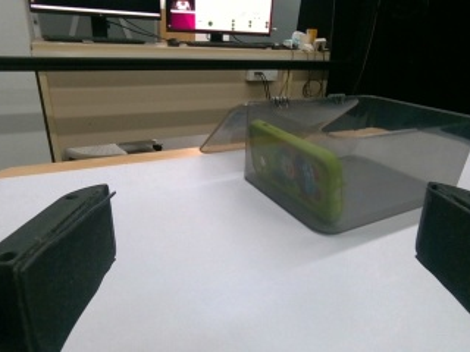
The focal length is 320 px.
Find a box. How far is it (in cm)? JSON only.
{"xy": [348, 153], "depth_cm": 27.4}
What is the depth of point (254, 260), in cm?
26.9
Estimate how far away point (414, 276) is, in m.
0.258
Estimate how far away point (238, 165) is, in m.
0.465
